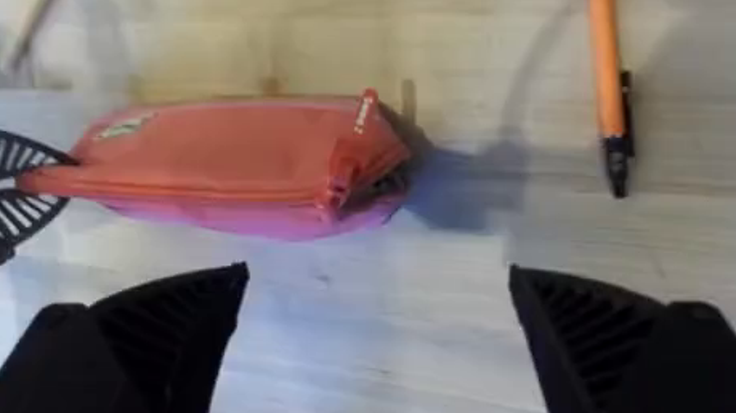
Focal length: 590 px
<question>Which one's nearer, pixel (x=315, y=316) or the orange pen at (x=603, y=56)?</question>
<answer>The orange pen at (x=603, y=56).</answer>
<question>Report the depth value at pixel (x=594, y=58). Answer in cm.</question>
<answer>30.1 centimetres.</answer>
<question>Depth to pixel (x=590, y=149), please. Answer in cm.</question>
<answer>31.2 centimetres.</answer>
<question>What's the range from the camera to the bag at (x=238, y=170), in cm?</question>
<answer>30.3 centimetres.</answer>
<question>the depth at pixel (x=231, y=170), in cm?</question>
<answer>30.4 centimetres.</answer>
<question>How far is pixel (x=351, y=266) from me, looking through this camera, in cm?</question>
<answer>38.1 centimetres.</answer>
<question>I want to know how far pixel (x=510, y=332) is from the camera. Answer in cm.</question>
<answer>35.4 centimetres.</answer>
